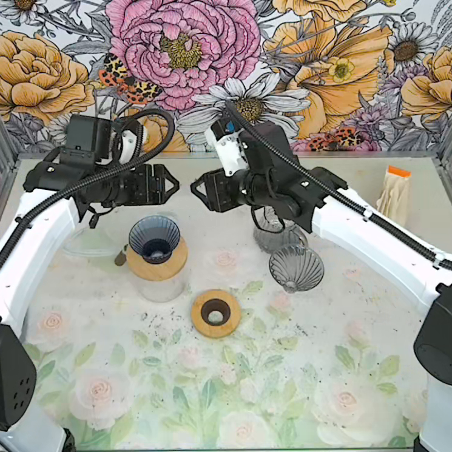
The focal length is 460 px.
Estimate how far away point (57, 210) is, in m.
0.550
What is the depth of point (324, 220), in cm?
59.3
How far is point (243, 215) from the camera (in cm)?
113.0
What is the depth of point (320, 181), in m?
0.569
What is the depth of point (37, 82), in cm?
110.3
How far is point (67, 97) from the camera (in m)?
1.142
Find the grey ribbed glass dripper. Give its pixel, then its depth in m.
(296, 268), 0.976 m
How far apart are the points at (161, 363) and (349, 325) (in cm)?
38.3
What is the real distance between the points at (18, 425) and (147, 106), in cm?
80.5
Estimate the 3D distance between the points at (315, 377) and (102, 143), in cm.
58.2
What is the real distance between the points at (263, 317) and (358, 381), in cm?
21.1
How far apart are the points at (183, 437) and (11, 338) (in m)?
0.481
